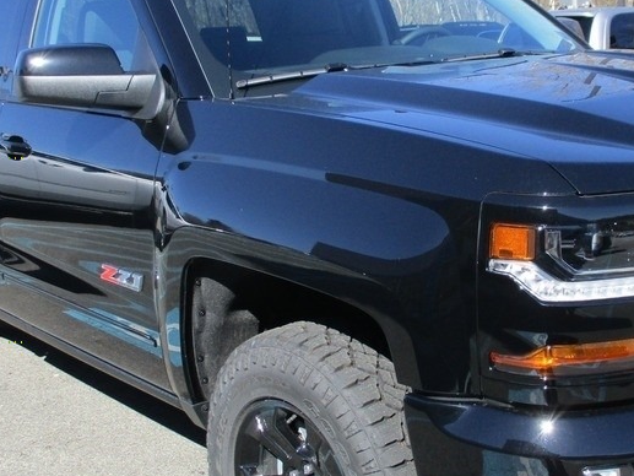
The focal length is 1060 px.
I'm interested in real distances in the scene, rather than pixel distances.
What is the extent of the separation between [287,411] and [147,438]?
179 centimetres

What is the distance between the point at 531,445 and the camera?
204 centimetres

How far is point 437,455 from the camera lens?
7.17ft

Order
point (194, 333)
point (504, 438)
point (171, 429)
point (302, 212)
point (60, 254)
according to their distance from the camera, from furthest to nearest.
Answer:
1. point (171, 429)
2. point (60, 254)
3. point (194, 333)
4. point (302, 212)
5. point (504, 438)

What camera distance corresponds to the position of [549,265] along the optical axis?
2047 mm

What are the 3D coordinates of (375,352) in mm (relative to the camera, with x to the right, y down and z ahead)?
(140, 271, 2520)

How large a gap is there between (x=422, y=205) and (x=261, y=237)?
1.73ft

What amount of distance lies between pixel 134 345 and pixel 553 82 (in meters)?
1.53

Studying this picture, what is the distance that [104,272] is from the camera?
3423 mm

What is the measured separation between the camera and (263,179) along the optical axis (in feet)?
8.82

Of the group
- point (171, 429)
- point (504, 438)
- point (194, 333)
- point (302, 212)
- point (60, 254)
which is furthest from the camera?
point (171, 429)

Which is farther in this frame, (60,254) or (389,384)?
(60,254)

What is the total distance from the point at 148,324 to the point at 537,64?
4.73 feet

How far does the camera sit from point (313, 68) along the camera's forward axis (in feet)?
10.7

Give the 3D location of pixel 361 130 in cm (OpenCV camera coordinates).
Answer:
(11, -26, 252)

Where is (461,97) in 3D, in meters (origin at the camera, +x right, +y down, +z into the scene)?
(0.37, -0.36, 2.70)

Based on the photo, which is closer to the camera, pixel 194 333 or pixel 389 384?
pixel 389 384

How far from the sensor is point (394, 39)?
3.59 meters

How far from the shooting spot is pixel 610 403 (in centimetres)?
206

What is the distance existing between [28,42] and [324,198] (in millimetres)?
2090

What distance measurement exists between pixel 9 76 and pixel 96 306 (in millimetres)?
1162

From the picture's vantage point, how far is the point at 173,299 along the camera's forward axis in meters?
3.05

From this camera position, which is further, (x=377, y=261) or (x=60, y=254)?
(x=60, y=254)
